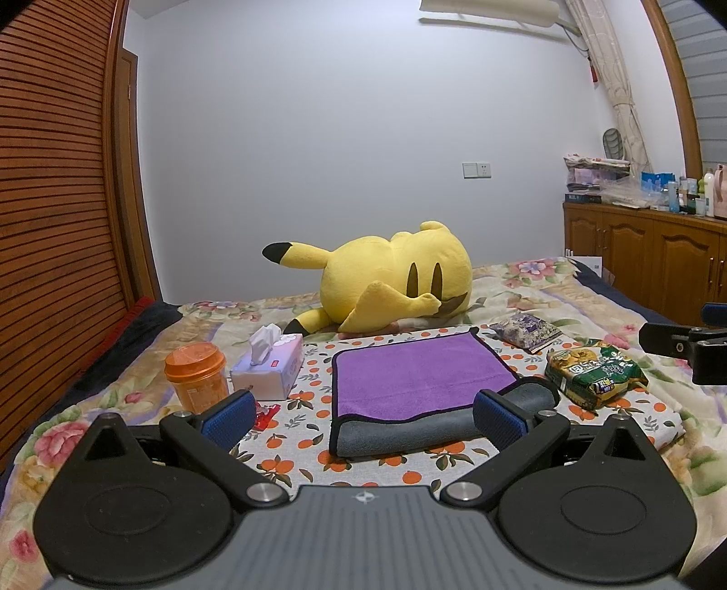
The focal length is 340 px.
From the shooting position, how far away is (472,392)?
0.487 meters

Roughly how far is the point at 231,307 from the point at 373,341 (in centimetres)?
59.6

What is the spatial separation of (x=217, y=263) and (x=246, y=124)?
33.01 inches

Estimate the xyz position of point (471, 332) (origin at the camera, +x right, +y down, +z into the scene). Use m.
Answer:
(0.226, 0.039, 0.711)

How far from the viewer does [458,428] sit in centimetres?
39.3

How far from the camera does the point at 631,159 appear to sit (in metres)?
1.359

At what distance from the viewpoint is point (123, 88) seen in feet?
4.246

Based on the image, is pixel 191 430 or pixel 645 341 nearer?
pixel 191 430

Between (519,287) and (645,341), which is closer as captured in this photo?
(645,341)

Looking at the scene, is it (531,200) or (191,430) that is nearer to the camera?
(191,430)

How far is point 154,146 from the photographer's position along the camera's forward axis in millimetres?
1596

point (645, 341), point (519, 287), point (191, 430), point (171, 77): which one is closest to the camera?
point (191, 430)

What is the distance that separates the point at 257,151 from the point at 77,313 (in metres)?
1.401

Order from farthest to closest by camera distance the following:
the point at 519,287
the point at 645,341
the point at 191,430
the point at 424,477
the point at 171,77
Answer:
the point at 171,77
the point at 519,287
the point at 424,477
the point at 645,341
the point at 191,430

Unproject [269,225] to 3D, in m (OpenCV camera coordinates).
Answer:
(-0.552, -0.500, 1.815)

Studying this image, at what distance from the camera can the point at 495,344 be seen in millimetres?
643

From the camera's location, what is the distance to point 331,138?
66.28 inches

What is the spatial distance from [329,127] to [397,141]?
1.278ft

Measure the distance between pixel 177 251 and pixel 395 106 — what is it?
1.542 m

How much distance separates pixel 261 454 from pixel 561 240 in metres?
2.175

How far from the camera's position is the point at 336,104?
1.621m

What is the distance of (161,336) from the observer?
2.606 ft

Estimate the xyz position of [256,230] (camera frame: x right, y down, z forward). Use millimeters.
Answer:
(-626, -476, 1818)
